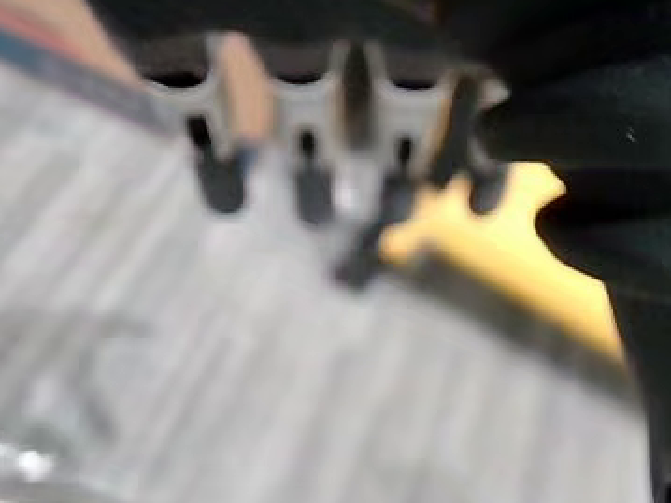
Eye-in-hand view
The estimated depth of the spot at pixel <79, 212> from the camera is 0.67 metres.
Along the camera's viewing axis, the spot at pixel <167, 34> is 0.10 metres out.
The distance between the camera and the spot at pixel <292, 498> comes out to 0.53 metres.
